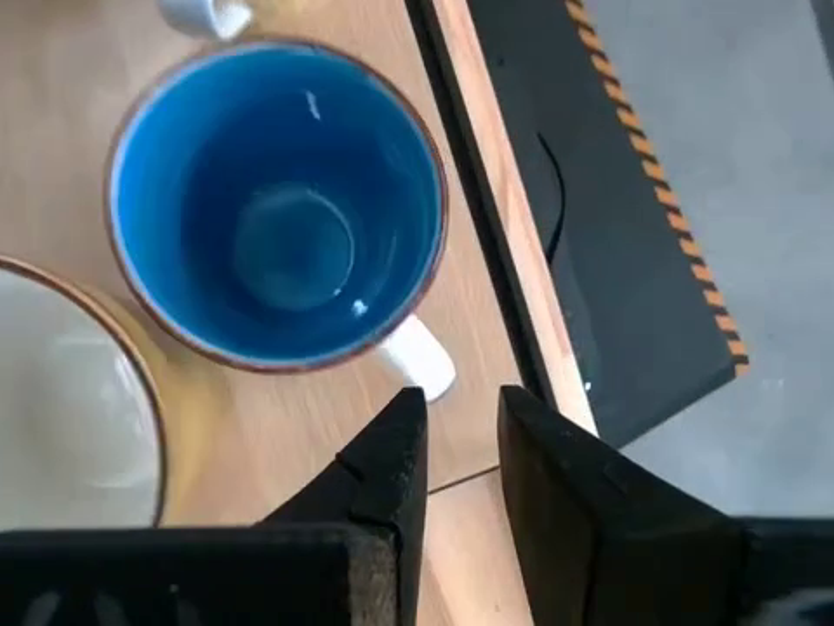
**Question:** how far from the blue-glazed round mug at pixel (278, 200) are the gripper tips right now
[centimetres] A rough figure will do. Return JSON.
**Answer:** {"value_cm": 15}

